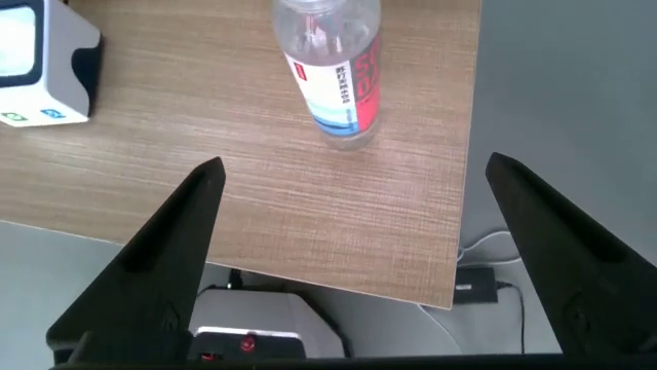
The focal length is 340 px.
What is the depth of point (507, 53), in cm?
108.5
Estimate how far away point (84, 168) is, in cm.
35.5
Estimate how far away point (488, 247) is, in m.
0.948
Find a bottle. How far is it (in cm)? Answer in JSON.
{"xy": [334, 72], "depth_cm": 18.4}
